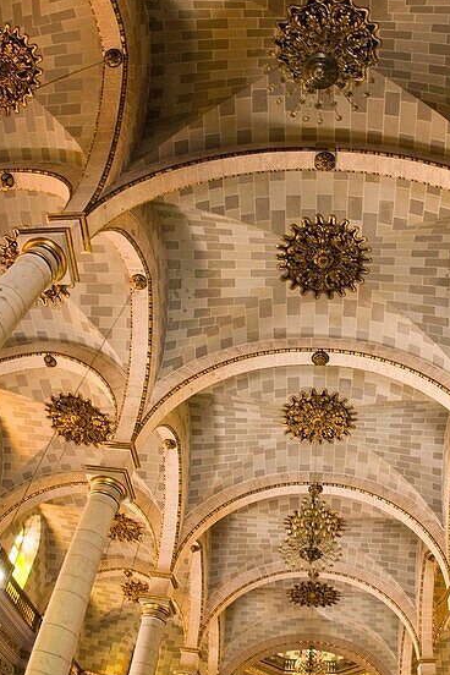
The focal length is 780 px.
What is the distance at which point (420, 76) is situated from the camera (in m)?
12.5

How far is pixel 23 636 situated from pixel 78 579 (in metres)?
12.1

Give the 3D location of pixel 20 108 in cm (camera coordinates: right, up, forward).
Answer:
(-338, 382, 1344)

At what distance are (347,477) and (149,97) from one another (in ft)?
37.1

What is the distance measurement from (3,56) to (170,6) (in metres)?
2.80

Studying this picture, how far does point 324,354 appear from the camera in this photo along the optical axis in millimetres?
16629

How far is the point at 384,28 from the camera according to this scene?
12149mm

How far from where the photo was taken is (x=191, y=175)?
12985 mm

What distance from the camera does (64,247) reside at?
10973mm

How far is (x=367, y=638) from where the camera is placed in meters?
26.9

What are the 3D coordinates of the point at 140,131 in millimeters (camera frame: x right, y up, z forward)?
(-1381, 3418, 13166)

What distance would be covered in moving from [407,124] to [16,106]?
6.47m

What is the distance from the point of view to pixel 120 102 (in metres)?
12.4

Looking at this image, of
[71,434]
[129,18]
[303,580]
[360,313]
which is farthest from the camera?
[303,580]

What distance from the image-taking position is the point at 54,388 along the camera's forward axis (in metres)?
19.4

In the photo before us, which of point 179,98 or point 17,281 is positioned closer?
point 17,281

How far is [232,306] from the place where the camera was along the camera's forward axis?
54.6ft

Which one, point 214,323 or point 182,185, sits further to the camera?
point 214,323

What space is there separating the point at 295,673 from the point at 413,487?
517 inches

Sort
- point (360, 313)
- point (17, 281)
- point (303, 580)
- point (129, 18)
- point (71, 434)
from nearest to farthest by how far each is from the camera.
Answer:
point (17, 281)
point (129, 18)
point (360, 313)
point (71, 434)
point (303, 580)

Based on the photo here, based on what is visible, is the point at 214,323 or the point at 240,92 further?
the point at 214,323

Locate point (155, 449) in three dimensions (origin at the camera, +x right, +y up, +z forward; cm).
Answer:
(-170, -283, 1988)

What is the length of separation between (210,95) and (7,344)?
769cm
